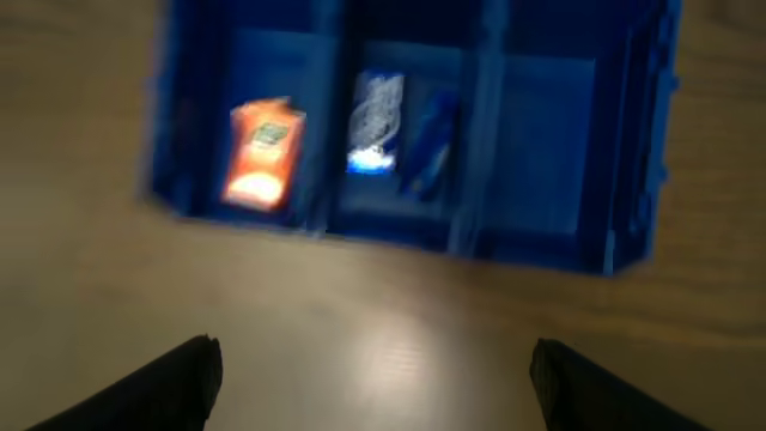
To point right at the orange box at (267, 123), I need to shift 7.9 centimeters left and 0.6 centimeters up.
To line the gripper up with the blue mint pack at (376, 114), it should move 0.7 centimeters left and 0.7 centimeters up.
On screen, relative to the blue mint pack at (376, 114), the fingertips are lower.
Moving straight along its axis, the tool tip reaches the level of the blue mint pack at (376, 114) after 20.7 centimeters.
